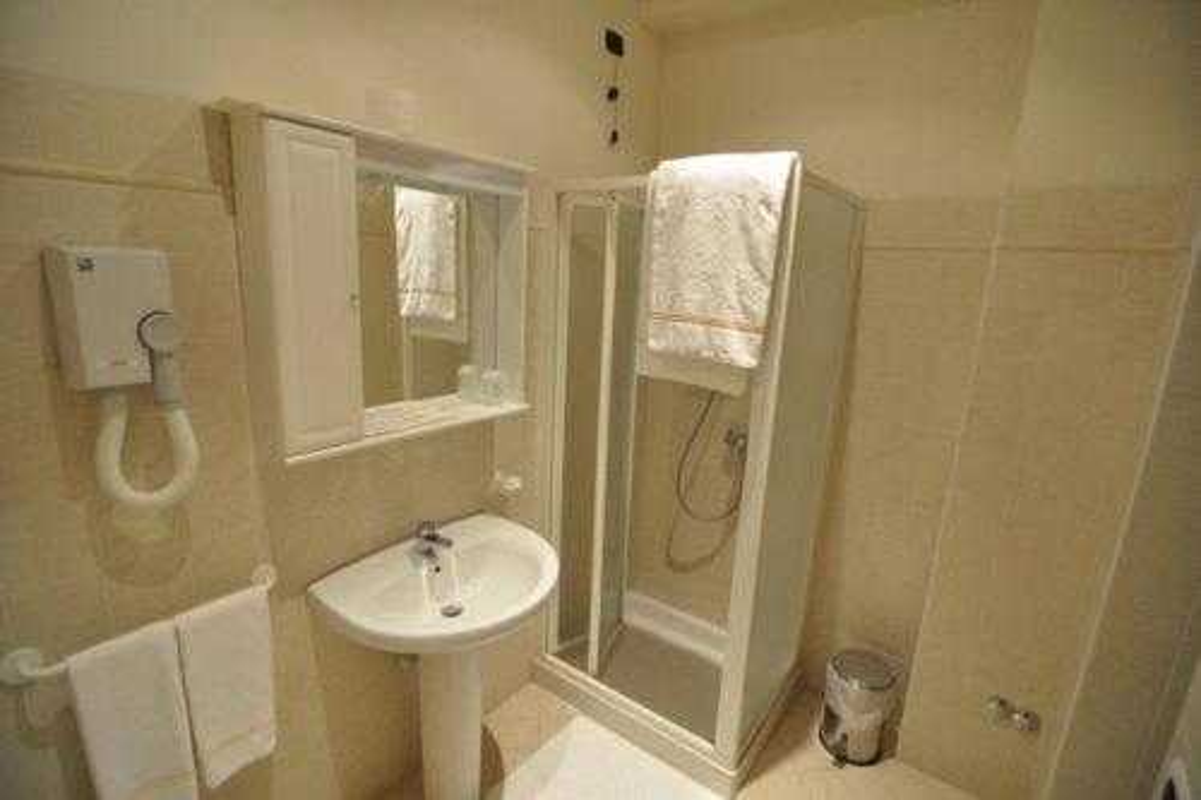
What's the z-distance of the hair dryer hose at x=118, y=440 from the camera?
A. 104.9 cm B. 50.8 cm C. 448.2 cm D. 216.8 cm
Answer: A.
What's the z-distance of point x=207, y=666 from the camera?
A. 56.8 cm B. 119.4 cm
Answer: B.
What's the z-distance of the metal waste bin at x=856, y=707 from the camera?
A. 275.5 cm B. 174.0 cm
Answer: B.
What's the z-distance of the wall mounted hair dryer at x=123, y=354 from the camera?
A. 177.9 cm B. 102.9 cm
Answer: B.
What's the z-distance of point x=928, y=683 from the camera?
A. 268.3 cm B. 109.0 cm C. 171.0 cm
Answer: C.
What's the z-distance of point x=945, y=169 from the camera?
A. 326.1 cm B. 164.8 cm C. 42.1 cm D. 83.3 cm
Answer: B.
